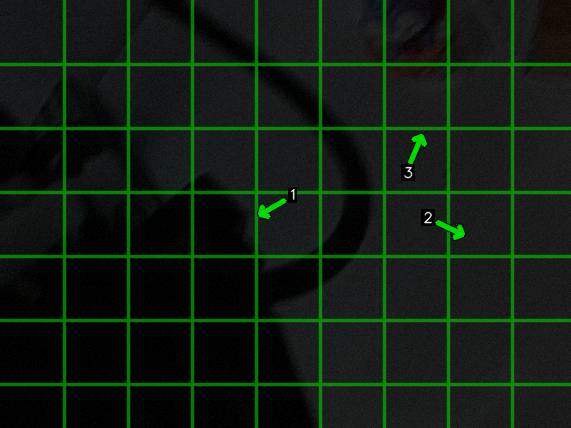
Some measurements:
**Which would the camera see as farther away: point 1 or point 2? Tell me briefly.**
My answer is point 1.

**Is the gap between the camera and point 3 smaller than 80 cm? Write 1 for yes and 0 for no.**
1

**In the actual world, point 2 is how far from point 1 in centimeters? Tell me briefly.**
14.3 cm

